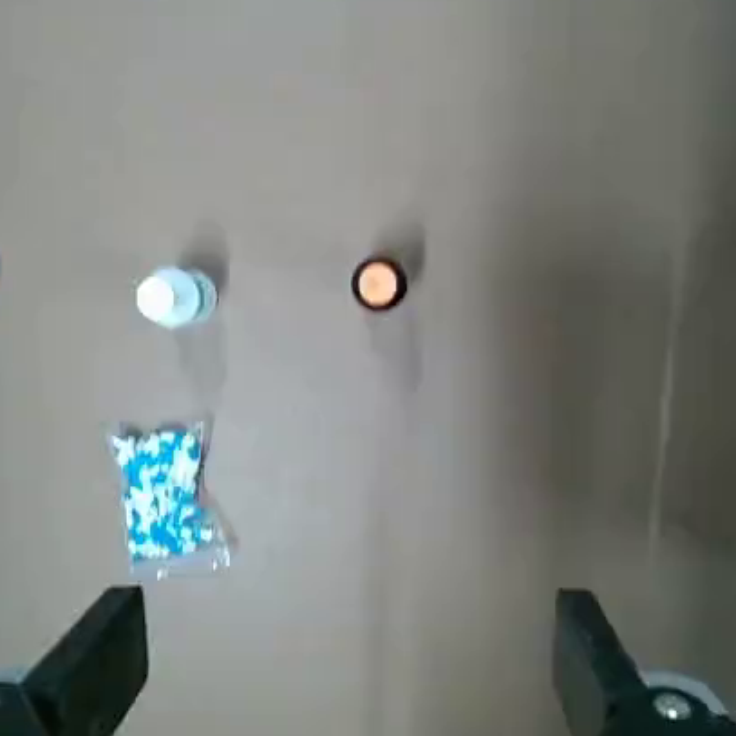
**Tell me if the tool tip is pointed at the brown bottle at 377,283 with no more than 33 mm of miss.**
no

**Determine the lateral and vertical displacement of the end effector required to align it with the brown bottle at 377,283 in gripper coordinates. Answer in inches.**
0.4 in to the left, then 2.8 in up

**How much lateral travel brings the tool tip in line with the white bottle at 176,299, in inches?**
6.5 in to the left

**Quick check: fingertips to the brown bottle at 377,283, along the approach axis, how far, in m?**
0.387 m

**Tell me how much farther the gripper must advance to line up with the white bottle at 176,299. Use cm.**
39.3 cm

